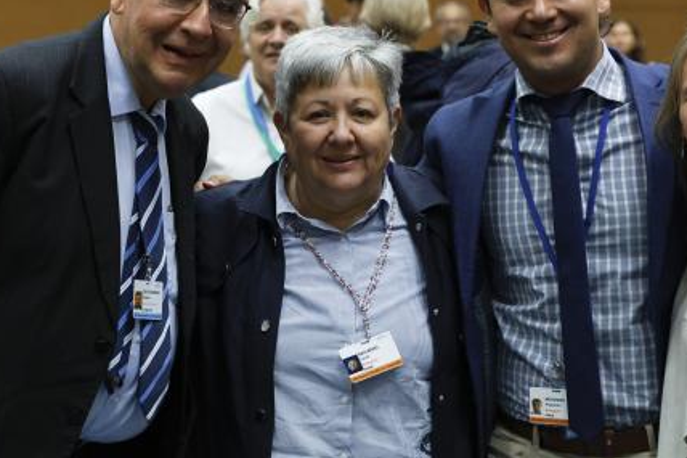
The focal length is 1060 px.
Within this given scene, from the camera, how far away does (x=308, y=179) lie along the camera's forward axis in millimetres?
2227

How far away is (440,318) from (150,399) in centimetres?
62

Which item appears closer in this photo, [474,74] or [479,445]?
[479,445]

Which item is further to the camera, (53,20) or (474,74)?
(53,20)

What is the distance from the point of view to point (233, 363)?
2218 mm

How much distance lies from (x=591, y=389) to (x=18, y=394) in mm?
1147

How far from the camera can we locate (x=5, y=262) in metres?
2.01

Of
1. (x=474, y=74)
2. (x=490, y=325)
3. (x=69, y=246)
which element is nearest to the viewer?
(x=69, y=246)

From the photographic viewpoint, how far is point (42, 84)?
2025mm

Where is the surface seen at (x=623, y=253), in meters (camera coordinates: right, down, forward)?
(0.61, 0.05, 2.27)

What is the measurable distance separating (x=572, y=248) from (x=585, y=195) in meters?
0.13

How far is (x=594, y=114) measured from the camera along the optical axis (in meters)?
2.37

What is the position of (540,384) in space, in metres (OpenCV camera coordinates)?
(0.43, 0.34, 2.31)

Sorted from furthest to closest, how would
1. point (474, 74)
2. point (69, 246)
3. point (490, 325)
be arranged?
point (474, 74), point (490, 325), point (69, 246)

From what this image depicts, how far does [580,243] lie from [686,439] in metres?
0.45

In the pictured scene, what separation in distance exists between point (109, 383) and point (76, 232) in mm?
304

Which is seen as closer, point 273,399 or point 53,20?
point 273,399

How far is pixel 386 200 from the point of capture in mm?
2318

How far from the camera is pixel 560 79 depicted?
2348mm

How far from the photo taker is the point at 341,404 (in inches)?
85.6

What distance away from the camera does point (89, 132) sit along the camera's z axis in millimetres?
2067

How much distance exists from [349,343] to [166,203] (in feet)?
1.62

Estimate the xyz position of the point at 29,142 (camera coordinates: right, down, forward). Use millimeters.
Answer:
(-586, -163, 2010)
